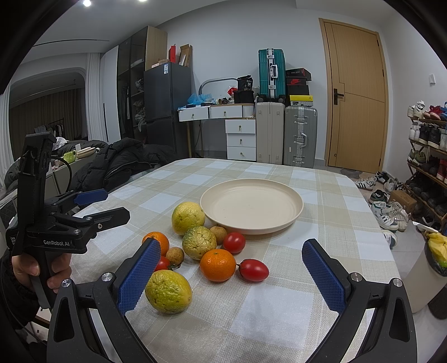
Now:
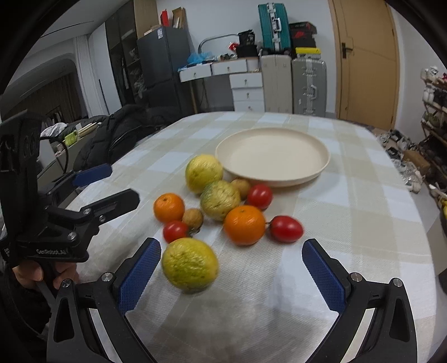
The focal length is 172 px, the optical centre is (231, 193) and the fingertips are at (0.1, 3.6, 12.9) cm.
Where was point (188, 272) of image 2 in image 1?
[166, 296]
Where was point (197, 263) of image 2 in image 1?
[174, 290]
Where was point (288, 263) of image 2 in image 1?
[253, 298]
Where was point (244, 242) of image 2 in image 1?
[216, 279]
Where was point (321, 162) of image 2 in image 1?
[295, 212]
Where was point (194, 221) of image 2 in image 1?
[175, 258]
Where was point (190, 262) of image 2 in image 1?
[168, 288]
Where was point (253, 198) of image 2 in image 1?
[228, 243]
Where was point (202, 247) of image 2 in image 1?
[179, 278]
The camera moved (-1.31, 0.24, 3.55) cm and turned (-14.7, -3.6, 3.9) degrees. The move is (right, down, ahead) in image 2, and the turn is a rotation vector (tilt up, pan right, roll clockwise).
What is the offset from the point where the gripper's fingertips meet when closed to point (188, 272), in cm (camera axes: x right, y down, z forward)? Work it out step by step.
Match in image 1: (166, 296)
Lens distortion: too large to triangulate
Estimated depth ≈ 11.7 cm
Right of the camera ≈ -3.3 cm
Down from the camera ≈ 5.9 cm
Offset = (right, down, depth) − fingertips = (-3.3, 5.9, 11.7) − (0.1, 3.6, 12.9) = (-3.4, 2.3, -1.2) cm
Between the fingers? no
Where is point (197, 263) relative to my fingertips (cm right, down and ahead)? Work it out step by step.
Match in image 1: (174, 290)
Lens distortion: too large to triangulate
Estimated depth ≈ 12.1 cm
Right of the camera ≈ -2.6 cm
Down from the camera ≈ 5.4 cm
Offset = (right, down, depth) − fingertips = (-2.6, 5.4, 12.1) − (0.1, 3.6, 12.9) = (-2.7, 1.8, -0.8) cm
Between the fingers? maybe
